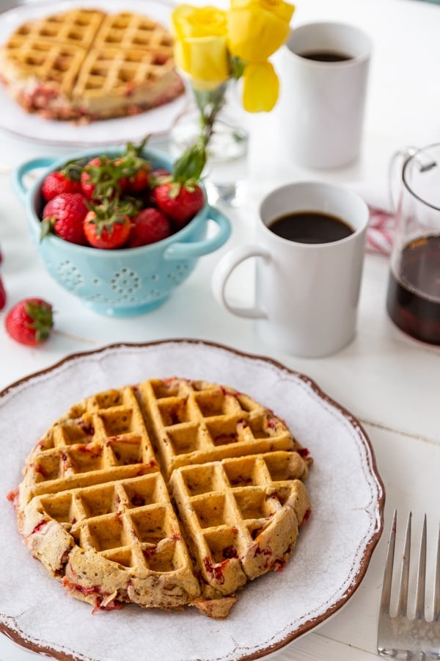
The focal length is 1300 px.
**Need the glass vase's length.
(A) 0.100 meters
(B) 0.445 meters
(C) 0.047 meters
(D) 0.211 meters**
A

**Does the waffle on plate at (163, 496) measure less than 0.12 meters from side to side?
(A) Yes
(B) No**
B

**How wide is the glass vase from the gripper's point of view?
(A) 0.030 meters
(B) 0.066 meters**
B

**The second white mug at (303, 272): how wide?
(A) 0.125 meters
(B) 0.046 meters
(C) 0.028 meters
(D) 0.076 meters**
A

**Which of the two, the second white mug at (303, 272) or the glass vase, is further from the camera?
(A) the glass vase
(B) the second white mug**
A

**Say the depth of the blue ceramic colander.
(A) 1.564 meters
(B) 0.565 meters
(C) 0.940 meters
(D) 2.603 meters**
C

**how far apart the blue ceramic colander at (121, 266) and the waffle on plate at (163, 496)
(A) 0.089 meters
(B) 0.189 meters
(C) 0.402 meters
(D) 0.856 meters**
B

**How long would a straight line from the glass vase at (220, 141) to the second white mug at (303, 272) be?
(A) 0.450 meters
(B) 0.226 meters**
B

